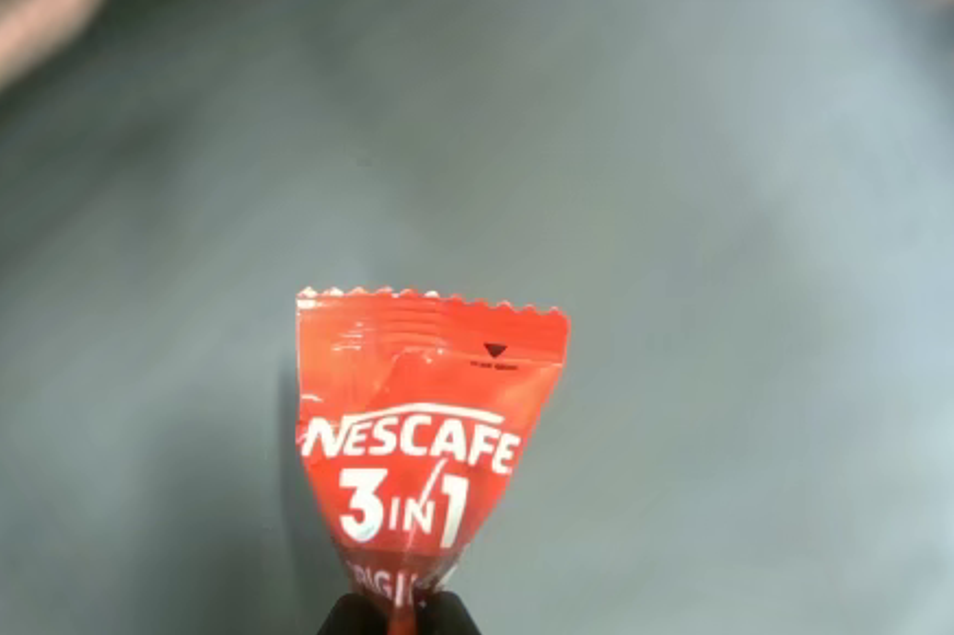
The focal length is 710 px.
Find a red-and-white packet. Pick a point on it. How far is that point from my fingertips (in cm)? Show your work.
Where the fingertips would meet: at (395, 629), depth ≈ 9.5 cm
Red-and-white packet: at (427, 366), depth ≈ 8.7 cm
Ahead = object depth - fingertip depth = 8.7 - 9.5 = -0.8 cm
Right of the fingertips ≈ 0.4 cm
Down from the fingertips ≈ -3.5 cm
Distance = sqrt(ahead^2 + right^2 + down^2) = sqrt((-0.8)^2 + 0.4^2 + (-3.5)^2) = 3.6 cm
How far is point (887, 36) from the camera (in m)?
0.161
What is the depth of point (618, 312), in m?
0.140
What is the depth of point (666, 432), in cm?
14.2
